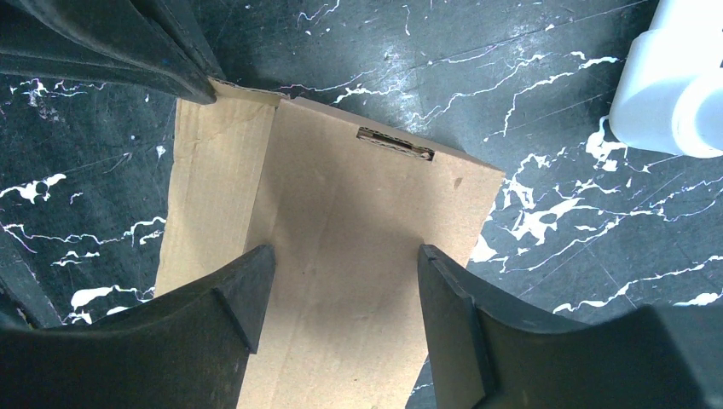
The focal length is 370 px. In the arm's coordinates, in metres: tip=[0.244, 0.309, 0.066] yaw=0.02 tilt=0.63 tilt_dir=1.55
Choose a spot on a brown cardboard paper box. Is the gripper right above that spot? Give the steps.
Brown cardboard paper box: pixel (299, 178)
Going straight down, the gripper lands at: (342, 250)
Offset right in the image ≈ -0.015 m
Offset up in the image ≈ 0.030 m
Image right, in the arm's axes = (cos(yaw), sin(yaw)) = (cos(0.02), sin(0.02)) = (1.000, 0.020)
Image up, in the arm's axes = (-sin(yaw), cos(yaw)) = (-0.020, 1.000)
Move = offset right × image right + offset up × image up = -0.015 × (1.000, 0.020) + 0.030 × (-0.020, 1.000) = (-0.016, 0.030) m
Target = tip + move = (0.244, 0.309) + (-0.016, 0.030) = (0.228, 0.339) m
Length of the move = √((-0.016)² + 0.030²) = 0.034 m
Lined up (within 0.02 m)? 0.034 ≥ 0.02, so no
